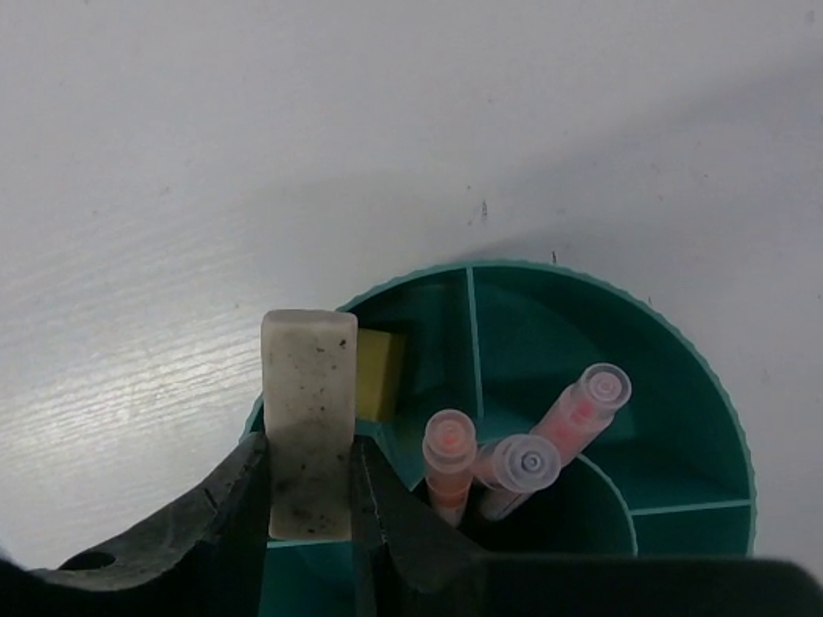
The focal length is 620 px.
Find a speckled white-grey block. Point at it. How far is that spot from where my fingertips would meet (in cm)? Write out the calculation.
Where the fingertips would meet: at (309, 451), depth ~ 14.9 cm
Speckled white-grey block: at (310, 421), depth ~ 13.9 cm
Ahead = object depth - fingertip depth = 13.9 - 14.9 = -1.0 cm
Right of the fingertips ~ 0.0 cm
Down from the fingertips ~ -0.8 cm
Distance = sqrt(ahead**2 + right**2 + down**2) = sqrt((-1.0)**2 + 0.0**2 + (-0.8)**2) = 1.3 cm
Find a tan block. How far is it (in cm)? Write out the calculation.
Pixel: (382, 374)
Edge pixels: (377, 421), (381, 332)
Apparent size = sqrt((381 - 377)**2 + (421 - 332)**2) = 89 px
True size ~ 3.1 cm
Distance = focal length * true size / apparent size = 620 * 3.1 / 89 = 21.6 cm
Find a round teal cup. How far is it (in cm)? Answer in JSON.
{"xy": [701, 385], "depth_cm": 17.2}
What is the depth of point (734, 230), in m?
0.253
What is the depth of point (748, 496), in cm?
16.9
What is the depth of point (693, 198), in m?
0.253
